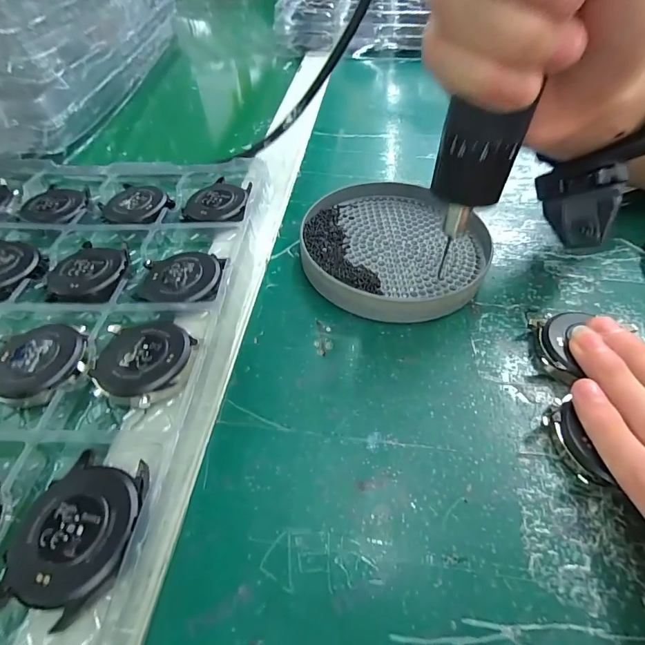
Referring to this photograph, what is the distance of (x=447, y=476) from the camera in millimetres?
159

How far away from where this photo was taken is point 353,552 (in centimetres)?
14.1

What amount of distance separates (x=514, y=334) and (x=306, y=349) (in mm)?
112

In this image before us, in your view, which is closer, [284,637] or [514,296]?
[284,637]

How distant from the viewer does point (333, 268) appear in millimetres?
219

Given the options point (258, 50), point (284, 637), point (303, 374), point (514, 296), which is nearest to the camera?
point (284, 637)

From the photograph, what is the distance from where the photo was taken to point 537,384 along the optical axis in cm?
18.8

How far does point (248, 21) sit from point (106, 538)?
107.0 cm

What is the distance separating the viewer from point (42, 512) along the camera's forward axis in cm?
13.9

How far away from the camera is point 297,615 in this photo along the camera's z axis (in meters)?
0.129

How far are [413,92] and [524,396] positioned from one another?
49.9 cm

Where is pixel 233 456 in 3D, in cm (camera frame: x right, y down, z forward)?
(-3.8, 5.8, 16.5)

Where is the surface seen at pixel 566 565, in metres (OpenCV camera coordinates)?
(0.088, 0.088, 0.139)

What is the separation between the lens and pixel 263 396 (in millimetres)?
184

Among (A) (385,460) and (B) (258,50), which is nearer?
(A) (385,460)

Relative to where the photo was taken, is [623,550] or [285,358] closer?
[623,550]

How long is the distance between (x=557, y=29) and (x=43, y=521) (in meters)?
0.245

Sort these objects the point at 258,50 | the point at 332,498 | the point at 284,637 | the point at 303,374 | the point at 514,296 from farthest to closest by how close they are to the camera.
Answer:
the point at 258,50, the point at 514,296, the point at 303,374, the point at 332,498, the point at 284,637

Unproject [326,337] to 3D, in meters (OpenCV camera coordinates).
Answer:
(0.002, 0.008, 0.206)

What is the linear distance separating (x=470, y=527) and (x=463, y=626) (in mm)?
32

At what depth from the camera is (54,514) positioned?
138mm

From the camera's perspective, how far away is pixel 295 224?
0.271m

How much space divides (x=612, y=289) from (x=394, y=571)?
0.207 meters
